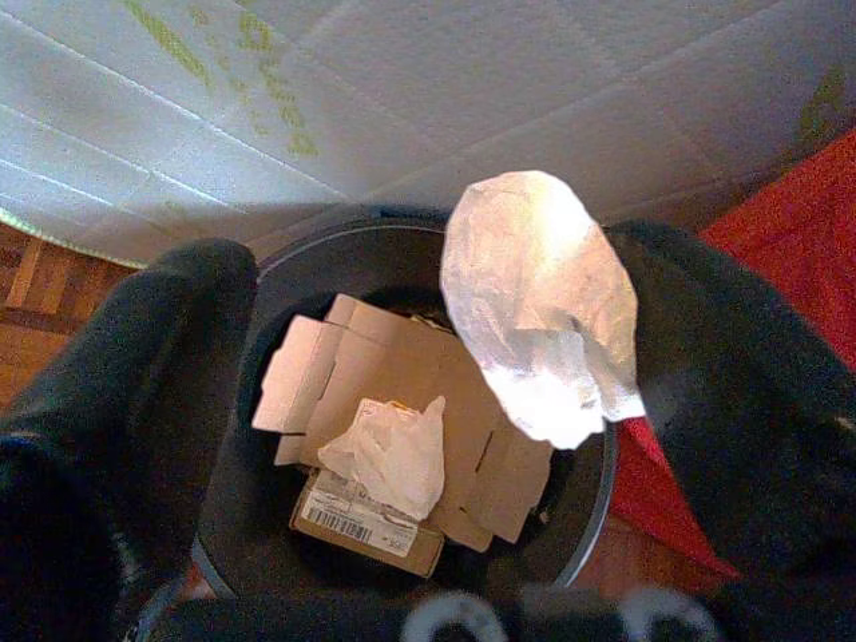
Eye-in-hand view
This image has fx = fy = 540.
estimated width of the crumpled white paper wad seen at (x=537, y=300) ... 3 centimetres
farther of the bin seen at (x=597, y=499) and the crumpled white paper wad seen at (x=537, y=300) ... the bin
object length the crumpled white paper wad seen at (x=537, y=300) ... 5 centimetres
